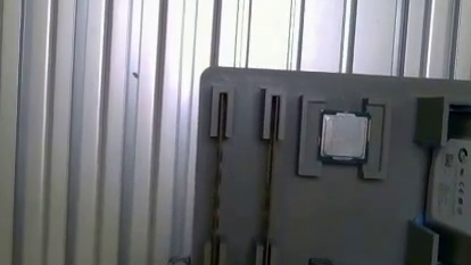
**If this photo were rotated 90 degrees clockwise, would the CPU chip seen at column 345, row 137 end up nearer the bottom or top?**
Bottom

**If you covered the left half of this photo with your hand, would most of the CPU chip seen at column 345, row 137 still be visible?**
Yes

